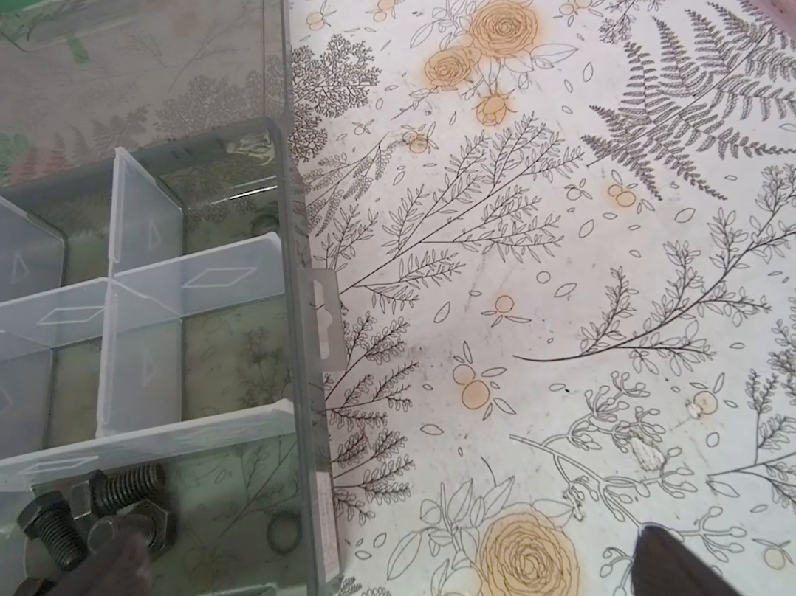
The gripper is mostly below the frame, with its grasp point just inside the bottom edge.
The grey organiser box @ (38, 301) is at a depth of 21.5 centimetres.
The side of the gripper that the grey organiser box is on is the left.
